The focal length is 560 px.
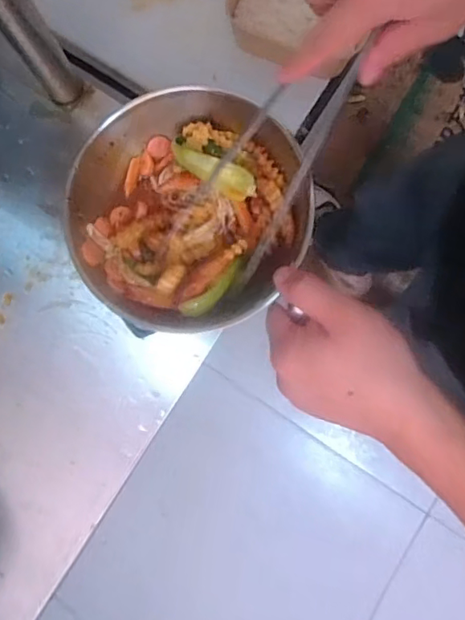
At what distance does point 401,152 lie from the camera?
1.36 meters

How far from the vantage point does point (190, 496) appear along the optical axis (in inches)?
58.58

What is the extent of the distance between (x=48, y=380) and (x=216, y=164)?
0.29 metres

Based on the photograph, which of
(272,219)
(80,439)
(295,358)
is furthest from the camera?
(80,439)

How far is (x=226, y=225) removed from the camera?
44.1 centimetres

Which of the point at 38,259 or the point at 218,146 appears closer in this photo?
the point at 218,146

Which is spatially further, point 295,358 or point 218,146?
point 218,146

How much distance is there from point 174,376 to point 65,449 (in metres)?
0.13

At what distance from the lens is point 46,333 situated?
1.883ft

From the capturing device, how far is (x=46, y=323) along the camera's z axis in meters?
0.57

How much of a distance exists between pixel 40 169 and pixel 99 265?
0.22 meters

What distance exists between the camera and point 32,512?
57.1 cm

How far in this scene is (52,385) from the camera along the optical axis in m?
0.57

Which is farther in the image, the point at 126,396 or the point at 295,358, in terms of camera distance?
the point at 126,396

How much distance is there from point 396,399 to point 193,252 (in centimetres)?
18.5

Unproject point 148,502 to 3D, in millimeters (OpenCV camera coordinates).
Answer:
(-207, 447, 1457)

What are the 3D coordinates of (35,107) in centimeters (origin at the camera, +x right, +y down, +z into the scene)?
(-21.6, -22.4, 57.1)

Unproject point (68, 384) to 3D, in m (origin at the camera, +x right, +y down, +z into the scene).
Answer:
(-0.165, 0.068, 0.575)

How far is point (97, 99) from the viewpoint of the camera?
0.58 meters

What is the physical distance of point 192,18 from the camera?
2.085ft

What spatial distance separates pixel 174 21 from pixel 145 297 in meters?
0.40

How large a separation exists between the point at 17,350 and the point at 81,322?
69 mm

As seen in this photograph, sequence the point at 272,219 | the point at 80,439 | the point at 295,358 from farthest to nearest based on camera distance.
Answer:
the point at 80,439 > the point at 272,219 > the point at 295,358
